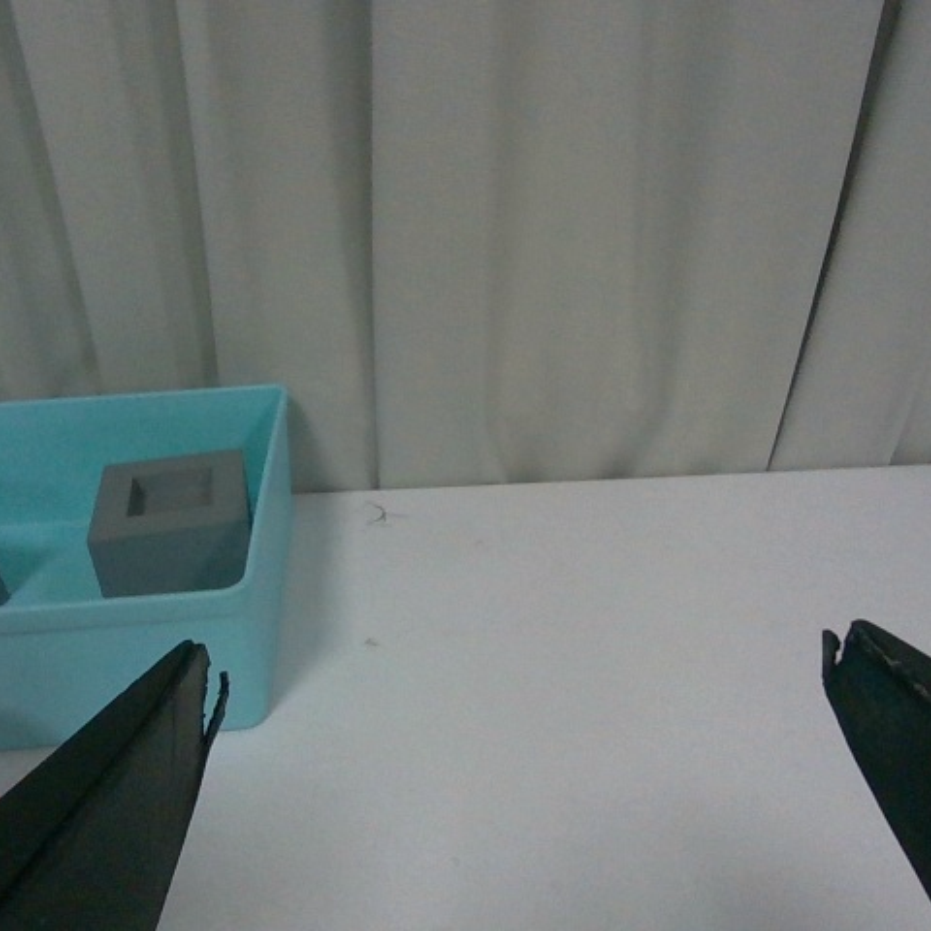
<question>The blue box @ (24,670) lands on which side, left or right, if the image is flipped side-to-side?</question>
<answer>right</answer>
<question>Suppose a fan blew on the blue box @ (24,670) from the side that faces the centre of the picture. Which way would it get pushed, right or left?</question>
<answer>left</answer>
